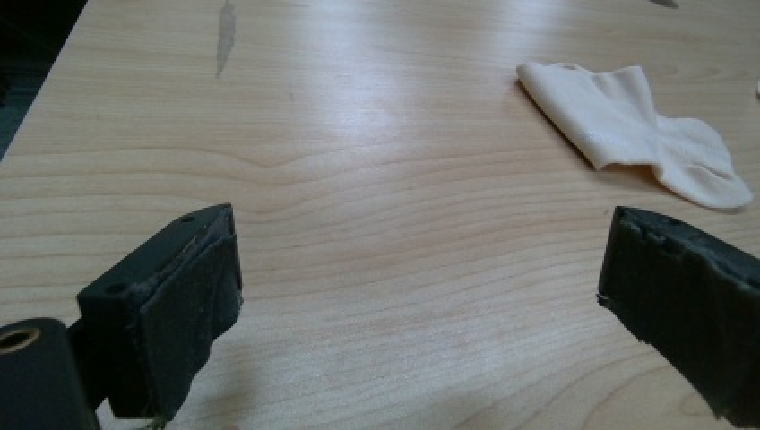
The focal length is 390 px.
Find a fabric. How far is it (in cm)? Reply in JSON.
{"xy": [597, 104], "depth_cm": 22.1}
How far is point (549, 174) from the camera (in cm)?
19.0
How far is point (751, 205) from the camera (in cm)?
20.7
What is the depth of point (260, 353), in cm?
11.0
